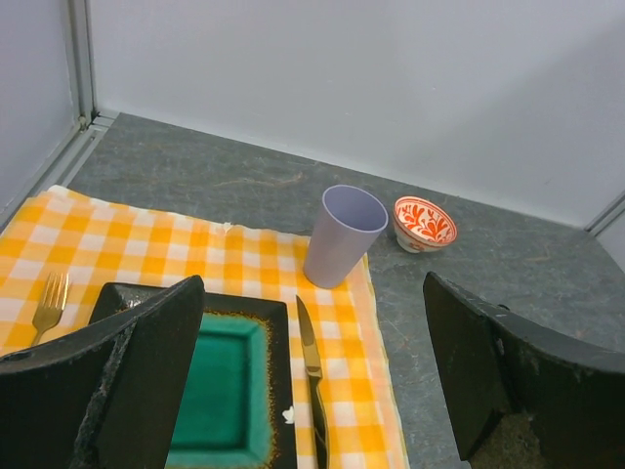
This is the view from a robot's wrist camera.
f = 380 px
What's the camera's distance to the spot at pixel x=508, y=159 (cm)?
about 83.1cm
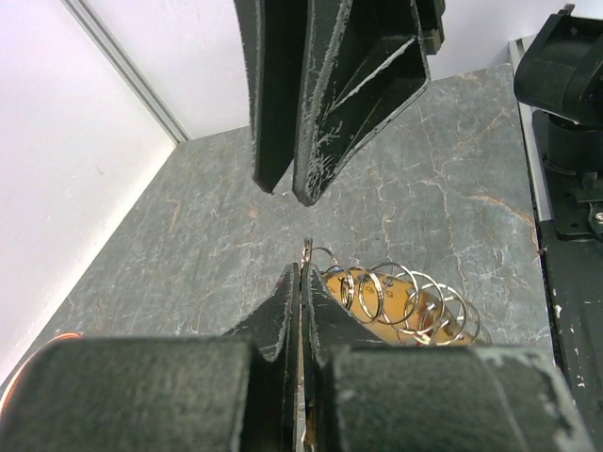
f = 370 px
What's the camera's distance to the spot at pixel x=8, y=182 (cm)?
about 59.6cm
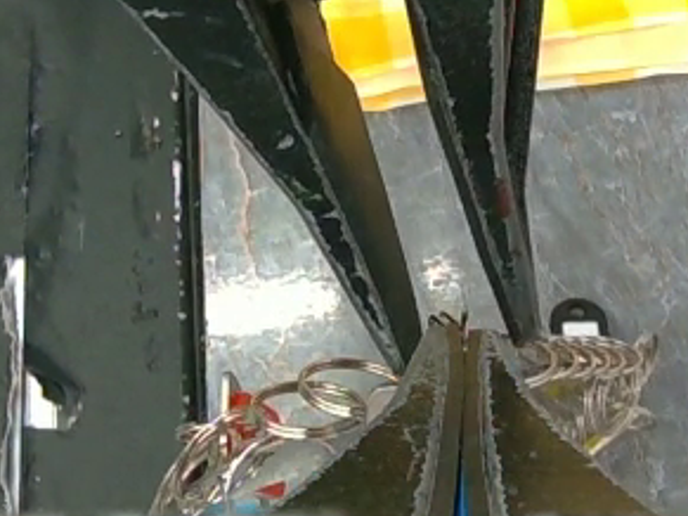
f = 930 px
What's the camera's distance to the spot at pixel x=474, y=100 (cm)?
about 13.8cm
